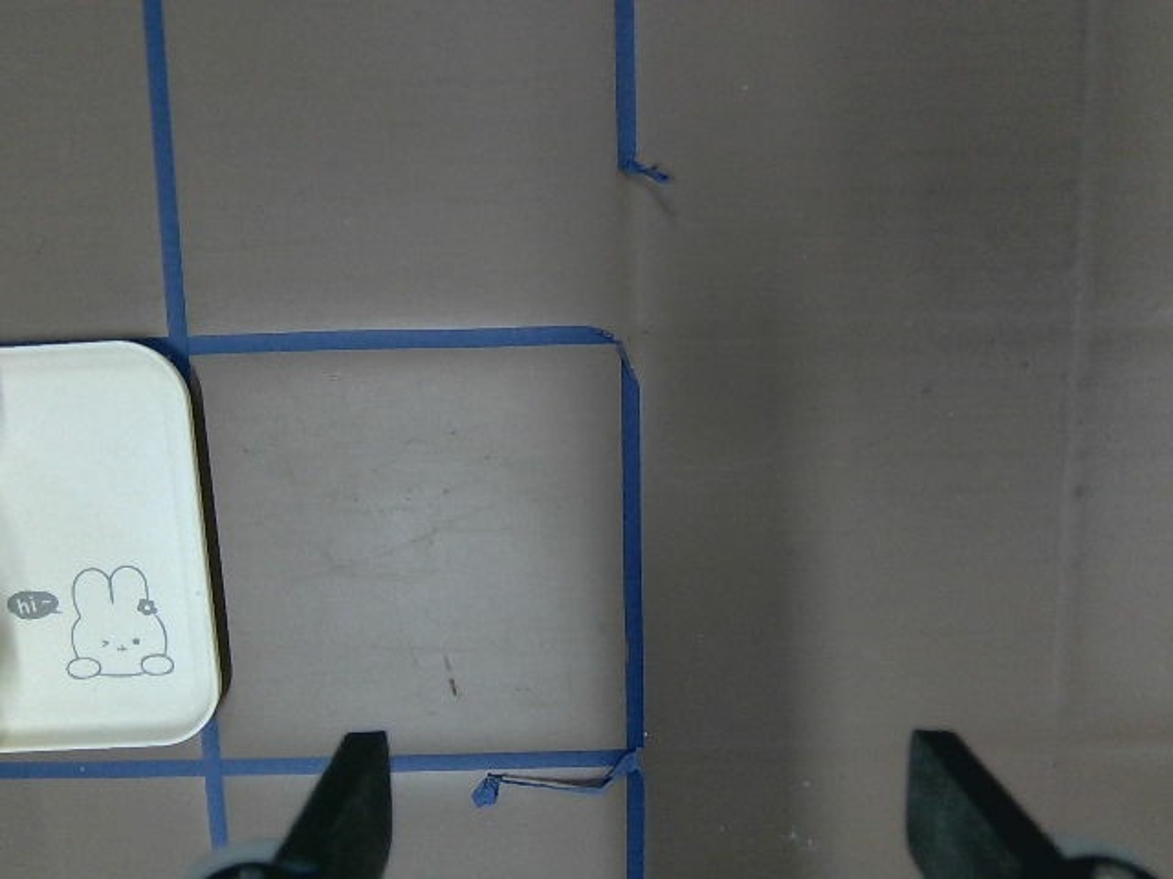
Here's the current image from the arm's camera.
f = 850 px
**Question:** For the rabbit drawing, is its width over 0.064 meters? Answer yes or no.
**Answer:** No.

